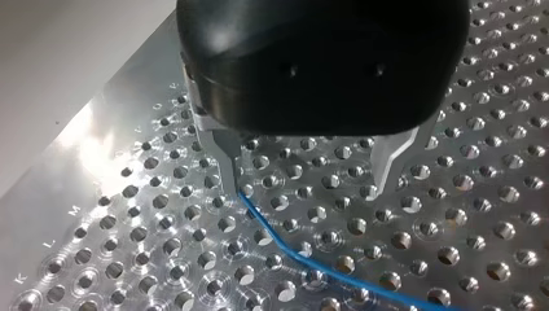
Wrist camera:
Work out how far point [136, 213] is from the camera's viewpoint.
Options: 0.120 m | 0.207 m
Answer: 0.207 m
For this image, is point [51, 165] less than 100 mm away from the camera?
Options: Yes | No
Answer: No
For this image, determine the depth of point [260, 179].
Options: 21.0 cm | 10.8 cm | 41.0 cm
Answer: 21.0 cm
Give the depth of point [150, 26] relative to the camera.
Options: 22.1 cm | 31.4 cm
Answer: 31.4 cm
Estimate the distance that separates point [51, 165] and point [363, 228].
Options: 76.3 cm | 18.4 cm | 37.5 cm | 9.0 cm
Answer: 18.4 cm
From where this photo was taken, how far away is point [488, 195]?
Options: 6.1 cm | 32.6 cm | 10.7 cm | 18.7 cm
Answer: 18.7 cm
